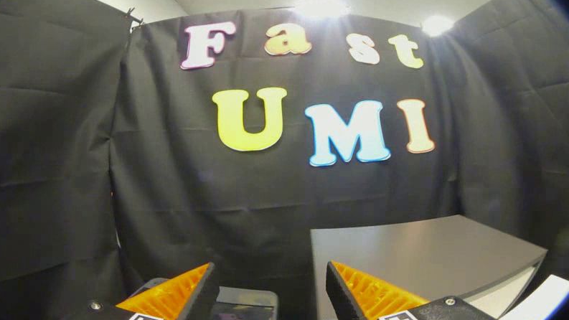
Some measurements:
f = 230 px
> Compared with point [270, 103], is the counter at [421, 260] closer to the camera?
yes
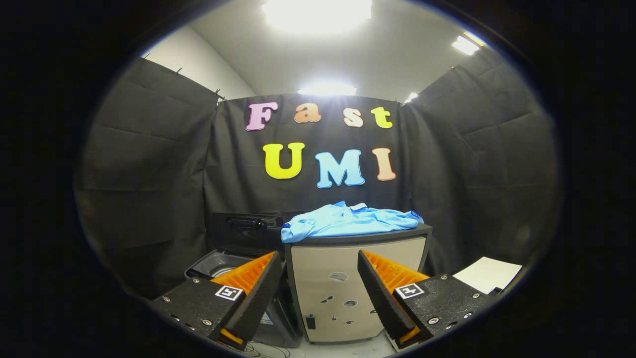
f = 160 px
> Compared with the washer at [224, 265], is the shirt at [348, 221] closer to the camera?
yes
